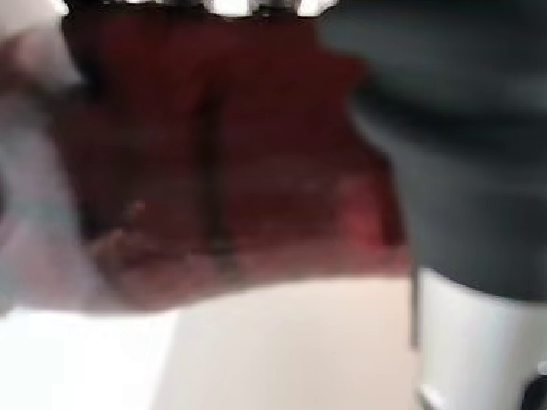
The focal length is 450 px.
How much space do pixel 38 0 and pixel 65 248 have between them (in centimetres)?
8.1

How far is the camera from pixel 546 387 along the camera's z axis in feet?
0.24

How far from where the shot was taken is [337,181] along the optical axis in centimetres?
8.7

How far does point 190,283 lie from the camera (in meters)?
0.10

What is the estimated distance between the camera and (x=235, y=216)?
3.53 inches

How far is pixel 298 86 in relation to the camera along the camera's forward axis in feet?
0.29

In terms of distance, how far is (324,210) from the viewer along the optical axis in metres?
0.09

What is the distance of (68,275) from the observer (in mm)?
99

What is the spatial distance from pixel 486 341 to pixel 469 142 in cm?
3.2

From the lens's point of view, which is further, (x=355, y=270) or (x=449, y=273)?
(x=355, y=270)

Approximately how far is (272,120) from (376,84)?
28mm

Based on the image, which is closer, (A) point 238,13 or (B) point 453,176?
(B) point 453,176

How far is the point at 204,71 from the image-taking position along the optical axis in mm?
89

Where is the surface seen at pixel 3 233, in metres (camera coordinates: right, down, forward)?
(-0.060, 0.006, 0.098)

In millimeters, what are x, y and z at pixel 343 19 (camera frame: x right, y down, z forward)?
(9, -23, 60)

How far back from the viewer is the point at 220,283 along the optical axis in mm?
97

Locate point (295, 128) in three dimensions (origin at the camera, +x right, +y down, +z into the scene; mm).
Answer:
(4, -14, 87)

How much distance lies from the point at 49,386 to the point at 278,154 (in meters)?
0.12

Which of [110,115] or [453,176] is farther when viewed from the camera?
[110,115]

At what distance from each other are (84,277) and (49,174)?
0.02m

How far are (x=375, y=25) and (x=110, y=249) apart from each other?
2.64 inches
